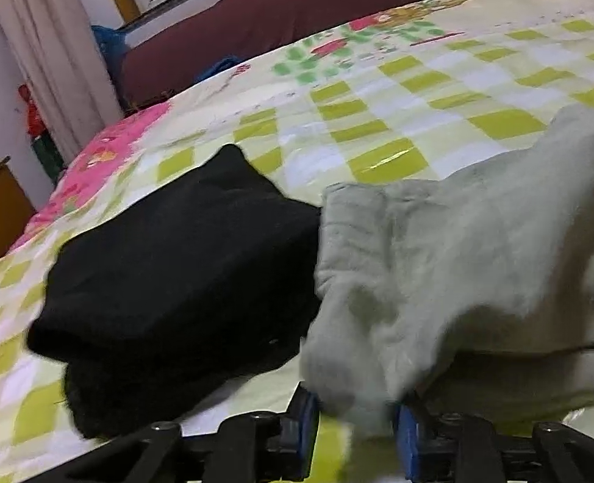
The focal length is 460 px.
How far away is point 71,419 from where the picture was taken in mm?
282

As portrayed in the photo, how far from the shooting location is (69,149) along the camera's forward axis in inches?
87.21

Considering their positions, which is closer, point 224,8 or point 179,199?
point 179,199

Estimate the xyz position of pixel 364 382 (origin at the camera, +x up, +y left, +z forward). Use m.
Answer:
(-0.042, -0.020, 0.131)

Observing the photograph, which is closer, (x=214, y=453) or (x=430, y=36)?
(x=214, y=453)

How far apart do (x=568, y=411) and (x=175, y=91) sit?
2.327 metres

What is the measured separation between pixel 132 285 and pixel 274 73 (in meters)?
0.818

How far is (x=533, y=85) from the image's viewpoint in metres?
0.412

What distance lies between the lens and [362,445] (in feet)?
0.571

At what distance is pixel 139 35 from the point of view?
2225 millimetres

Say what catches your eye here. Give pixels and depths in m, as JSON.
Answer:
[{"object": "checked bedspread", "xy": [408, 109], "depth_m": 0.468}]

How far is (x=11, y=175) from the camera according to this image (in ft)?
4.520

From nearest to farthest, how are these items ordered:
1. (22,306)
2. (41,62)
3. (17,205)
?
(22,306) < (17,205) < (41,62)

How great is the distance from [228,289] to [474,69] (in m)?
0.449

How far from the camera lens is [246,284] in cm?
23.0

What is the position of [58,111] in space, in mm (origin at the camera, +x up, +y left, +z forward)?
(714, 1286, 2141)

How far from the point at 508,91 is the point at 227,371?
38.6 centimetres

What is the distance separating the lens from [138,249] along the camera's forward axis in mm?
317
